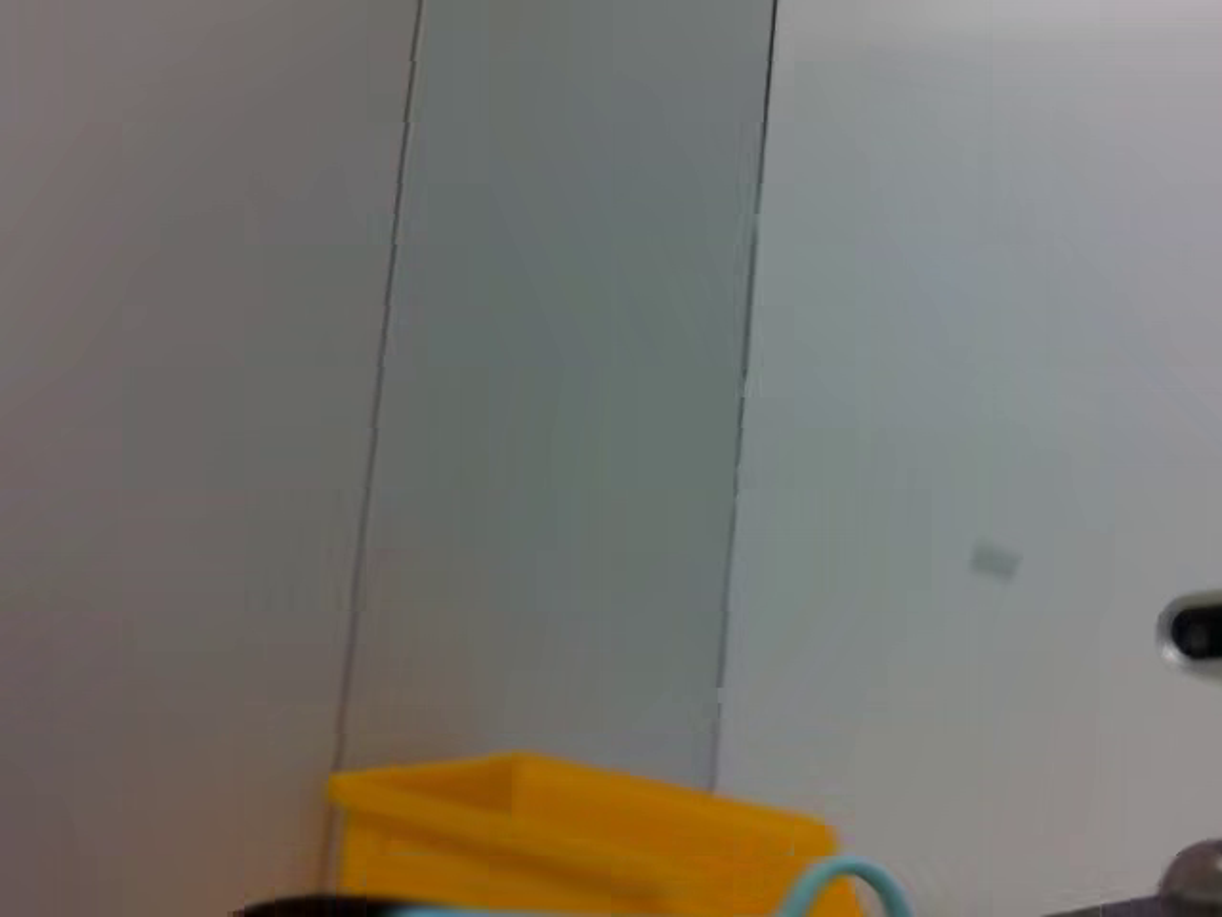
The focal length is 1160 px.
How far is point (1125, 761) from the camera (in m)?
0.760
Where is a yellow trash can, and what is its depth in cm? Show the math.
Position in the image: (503, 831)
Opposite edges: (344, 825), (835, 843)
Size in the image = √((835 - 344)² + (843 - 825)²) = 491 px
Real size ≈ 22.3 cm
Depth = focal length · real size / size in the image = 1160 · 22.3 / 491 = 52.7 cm
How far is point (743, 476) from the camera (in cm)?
92.3
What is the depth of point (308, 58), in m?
0.542
